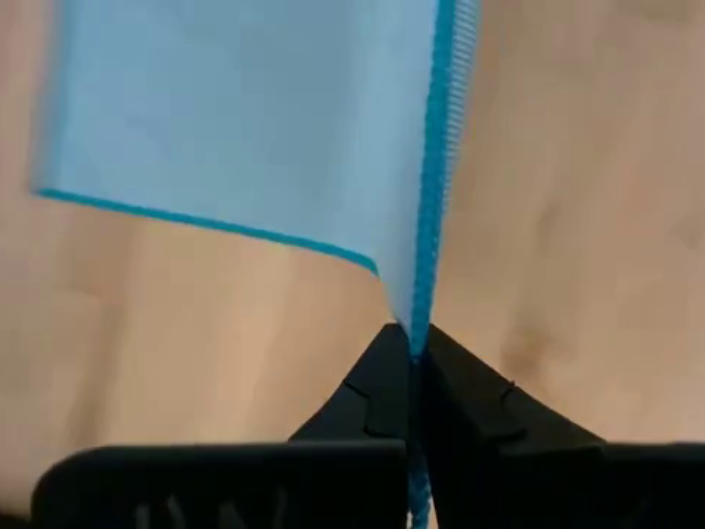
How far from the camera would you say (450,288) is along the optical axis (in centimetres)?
29.2

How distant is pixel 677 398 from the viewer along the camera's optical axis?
0.962 ft

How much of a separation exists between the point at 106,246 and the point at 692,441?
0.39 meters

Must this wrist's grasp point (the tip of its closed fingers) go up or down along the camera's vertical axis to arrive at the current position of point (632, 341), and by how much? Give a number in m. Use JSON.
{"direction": "down", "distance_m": 0.028}

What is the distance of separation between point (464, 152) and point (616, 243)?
0.11m

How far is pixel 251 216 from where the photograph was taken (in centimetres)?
29.1

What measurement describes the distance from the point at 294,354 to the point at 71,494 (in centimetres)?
26.9

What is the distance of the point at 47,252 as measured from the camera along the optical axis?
11.79 inches

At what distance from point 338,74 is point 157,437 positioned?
25.5 centimetres

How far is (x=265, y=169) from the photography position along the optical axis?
287 mm

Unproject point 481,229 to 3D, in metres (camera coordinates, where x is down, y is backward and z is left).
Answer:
(-0.021, -0.287, -0.078)

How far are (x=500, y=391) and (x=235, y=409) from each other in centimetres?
26.5

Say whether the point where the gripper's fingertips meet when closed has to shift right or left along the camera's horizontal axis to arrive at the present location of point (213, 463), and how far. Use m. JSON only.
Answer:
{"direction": "left", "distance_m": 0.023}

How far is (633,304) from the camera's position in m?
0.29

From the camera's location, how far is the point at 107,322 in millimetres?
303

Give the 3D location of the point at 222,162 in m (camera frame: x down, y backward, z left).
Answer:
(-0.061, -0.288, 0.078)

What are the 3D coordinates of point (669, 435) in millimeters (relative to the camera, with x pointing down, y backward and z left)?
(110, -296, -203)

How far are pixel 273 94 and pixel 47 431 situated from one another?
0.26m

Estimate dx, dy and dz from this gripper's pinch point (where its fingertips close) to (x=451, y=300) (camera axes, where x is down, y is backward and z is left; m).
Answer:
(0.002, -0.183, -0.049)

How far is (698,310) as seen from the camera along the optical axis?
28.6 cm

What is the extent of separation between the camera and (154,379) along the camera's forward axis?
306mm

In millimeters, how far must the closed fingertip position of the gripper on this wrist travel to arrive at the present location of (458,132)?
199
